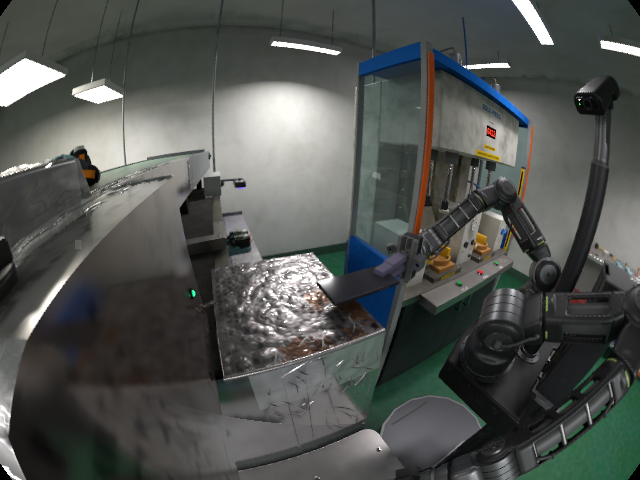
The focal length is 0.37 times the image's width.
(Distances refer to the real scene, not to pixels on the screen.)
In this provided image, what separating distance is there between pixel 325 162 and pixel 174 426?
2777mm

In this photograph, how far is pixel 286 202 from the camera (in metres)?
2.654

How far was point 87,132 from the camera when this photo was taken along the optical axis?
1.363 metres

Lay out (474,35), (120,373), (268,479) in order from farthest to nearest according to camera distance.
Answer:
(474,35)
(268,479)
(120,373)

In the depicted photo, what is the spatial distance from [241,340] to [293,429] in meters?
0.229

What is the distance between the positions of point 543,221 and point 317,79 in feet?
10.854

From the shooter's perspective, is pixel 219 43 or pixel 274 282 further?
pixel 219 43

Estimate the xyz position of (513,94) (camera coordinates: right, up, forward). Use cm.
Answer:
(264.0, 198.5, 198.9)

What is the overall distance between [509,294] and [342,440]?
514mm

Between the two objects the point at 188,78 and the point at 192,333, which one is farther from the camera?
the point at 188,78

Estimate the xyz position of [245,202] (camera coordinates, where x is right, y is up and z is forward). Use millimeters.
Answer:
(-810, 408, 2450)

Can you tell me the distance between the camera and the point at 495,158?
1.049m

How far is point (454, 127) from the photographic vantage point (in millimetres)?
822

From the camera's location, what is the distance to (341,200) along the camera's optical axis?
2.952m

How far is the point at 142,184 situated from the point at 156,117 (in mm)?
2365

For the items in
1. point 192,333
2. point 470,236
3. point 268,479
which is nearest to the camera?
point 192,333

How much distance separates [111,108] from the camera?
141.3 cm

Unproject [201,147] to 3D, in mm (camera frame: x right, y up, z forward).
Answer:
(-1187, 926, 2027)

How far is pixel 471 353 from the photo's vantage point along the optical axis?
40.3 centimetres

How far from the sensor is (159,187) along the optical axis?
16.4cm

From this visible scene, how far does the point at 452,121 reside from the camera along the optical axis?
0.806 m

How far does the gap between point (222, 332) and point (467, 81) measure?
4.121ft

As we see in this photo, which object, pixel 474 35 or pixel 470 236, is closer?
pixel 470 236
